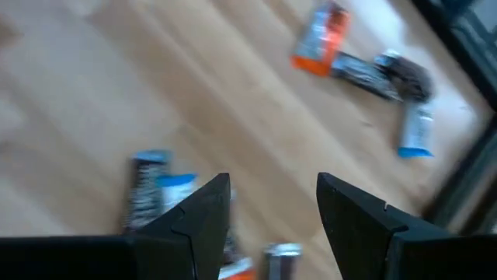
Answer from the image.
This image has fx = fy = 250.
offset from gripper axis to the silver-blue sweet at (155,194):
Left by 9.2 centimetres, down by 5.9 centimetres.
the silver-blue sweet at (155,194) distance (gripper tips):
13.7 centimetres.
